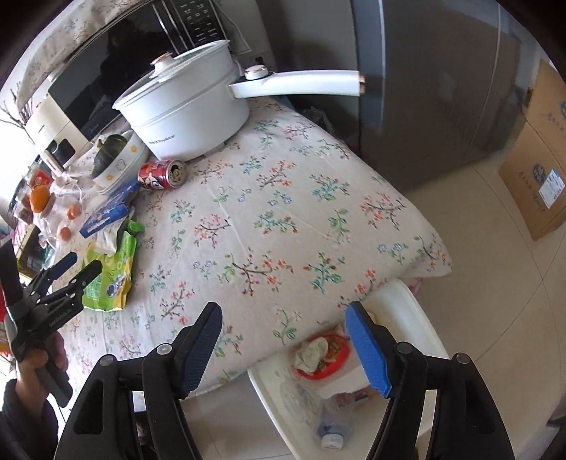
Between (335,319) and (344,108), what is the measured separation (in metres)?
0.443

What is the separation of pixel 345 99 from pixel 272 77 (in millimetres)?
207

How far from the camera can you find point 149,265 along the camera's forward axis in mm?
276

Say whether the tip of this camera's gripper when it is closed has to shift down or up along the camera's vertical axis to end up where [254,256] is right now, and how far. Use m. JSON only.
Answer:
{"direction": "up", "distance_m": 0.028}

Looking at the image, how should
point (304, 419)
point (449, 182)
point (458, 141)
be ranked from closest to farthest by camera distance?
point (304, 419), point (458, 141), point (449, 182)

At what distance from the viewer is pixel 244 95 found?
0.284 metres

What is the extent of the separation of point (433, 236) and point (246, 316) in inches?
9.08

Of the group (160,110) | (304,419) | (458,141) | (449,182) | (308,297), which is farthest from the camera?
(449,182)

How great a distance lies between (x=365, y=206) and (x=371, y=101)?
22.9 centimetres

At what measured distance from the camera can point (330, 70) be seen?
23.0 cm

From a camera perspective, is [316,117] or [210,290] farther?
[316,117]

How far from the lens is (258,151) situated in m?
0.325

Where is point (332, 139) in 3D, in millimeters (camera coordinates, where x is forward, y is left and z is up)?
(300, -73, 169)

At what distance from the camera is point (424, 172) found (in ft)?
1.604

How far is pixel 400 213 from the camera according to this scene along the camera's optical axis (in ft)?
0.744

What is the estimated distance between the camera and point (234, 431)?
1.336 feet

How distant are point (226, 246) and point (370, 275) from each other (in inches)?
6.59

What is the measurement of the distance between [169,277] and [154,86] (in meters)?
0.270

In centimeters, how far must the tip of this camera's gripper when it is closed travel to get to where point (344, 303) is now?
9.3

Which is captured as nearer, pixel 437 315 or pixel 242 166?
pixel 242 166

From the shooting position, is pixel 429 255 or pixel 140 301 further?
pixel 140 301

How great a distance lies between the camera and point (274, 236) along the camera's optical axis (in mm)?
250

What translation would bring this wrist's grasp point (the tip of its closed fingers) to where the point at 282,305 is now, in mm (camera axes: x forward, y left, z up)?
(85, 3, -20)

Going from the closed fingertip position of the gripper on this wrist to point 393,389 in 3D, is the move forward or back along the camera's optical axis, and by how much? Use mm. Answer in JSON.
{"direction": "back", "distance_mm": 73}

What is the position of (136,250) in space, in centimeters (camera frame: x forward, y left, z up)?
(29.6, 24.2, -0.2)

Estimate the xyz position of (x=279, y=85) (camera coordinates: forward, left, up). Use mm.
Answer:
(254, 7, 239)

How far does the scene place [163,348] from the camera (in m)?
0.069
